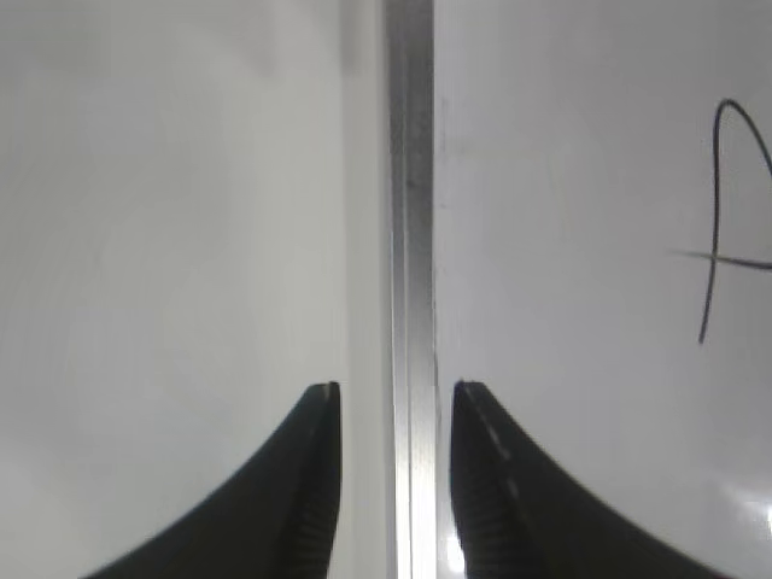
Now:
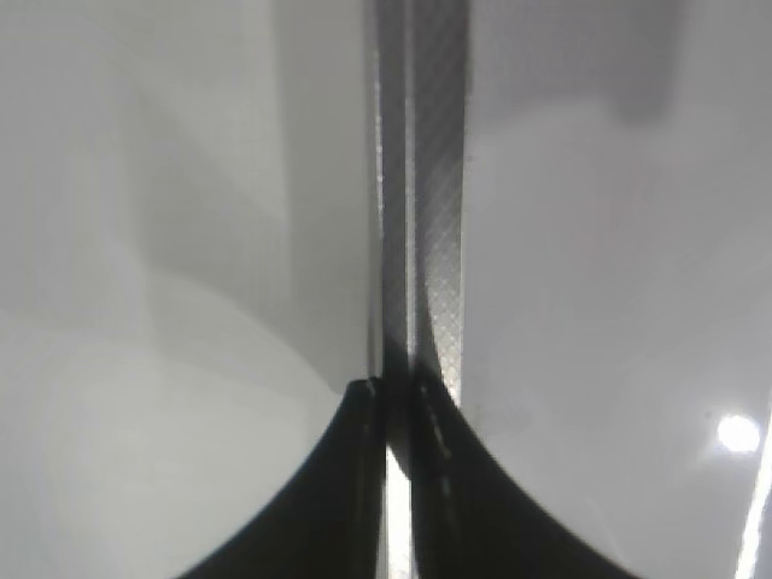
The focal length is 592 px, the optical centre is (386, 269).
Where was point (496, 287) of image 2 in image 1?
[460, 113]
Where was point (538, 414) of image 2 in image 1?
[490, 206]
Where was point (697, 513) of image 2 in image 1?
[607, 300]
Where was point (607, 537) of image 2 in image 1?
[542, 311]
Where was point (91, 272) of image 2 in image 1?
[228, 84]
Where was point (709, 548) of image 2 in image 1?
[620, 332]
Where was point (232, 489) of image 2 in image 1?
[293, 243]
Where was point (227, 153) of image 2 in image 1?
[309, 17]
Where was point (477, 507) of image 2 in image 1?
on the gripper
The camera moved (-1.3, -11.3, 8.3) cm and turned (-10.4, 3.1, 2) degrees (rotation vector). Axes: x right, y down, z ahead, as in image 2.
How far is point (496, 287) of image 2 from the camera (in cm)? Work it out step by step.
Same point in image 1: (460, 113)
Lens distortion: small
Corrected for the turn = (460, 113) rotated by (10.4, -3.1, -2) degrees = (424, -10)
Shift in y = -10 - 287 = -297 px
Pixels from centre = -10 - 269 = -279 px
Depth = (focal length · move down - pixels from centre · move ahead) / shift = (592 · (-11.3) - (-279) · 8.3) / (-297) = (-6689.6 - (-2315.7)) / (-297) = -4373.9 / (-297) = 14.7 cm
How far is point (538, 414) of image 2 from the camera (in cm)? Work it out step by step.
Same point in image 1: (490, 206)
Lens distortion: small
Corrected for the turn = (490, 206) rotated by (10.4, -3.1, -2) degrees = (456, 92)
Shift in y = 92 - 414 = -322 px
Pixels from centre = 92 - 269 = -177 px
Depth = (focal length · move down - pixels from centre · move ahead) / shift = (592 · (-11.3) - (-177) · 8.3) / (-322) = (-6689.6 - (-1469.1)) / (-322) = -5220.5 / (-322) = 16.2 cm
